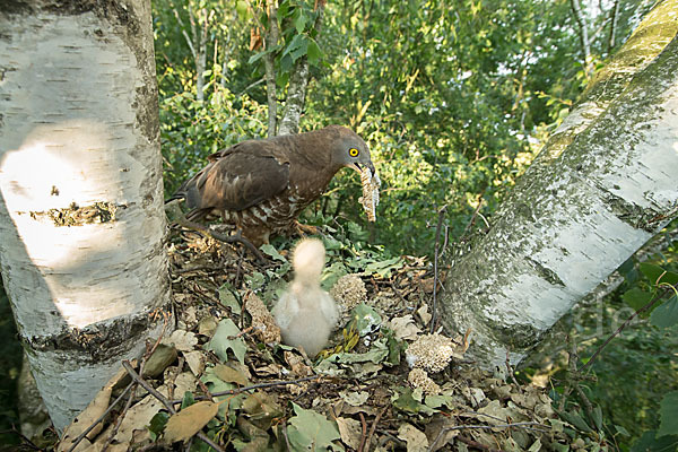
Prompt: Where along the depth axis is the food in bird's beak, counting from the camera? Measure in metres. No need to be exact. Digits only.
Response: 0.84

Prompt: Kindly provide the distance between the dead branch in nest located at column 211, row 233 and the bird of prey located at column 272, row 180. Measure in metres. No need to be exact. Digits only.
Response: 0.23

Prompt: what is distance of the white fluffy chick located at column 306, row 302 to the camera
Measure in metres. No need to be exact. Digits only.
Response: 0.65

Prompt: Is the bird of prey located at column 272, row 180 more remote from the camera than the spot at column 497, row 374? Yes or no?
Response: yes

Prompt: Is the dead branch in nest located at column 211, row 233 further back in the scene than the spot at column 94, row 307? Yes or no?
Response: yes

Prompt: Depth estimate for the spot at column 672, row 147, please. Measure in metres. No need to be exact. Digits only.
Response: 0.45

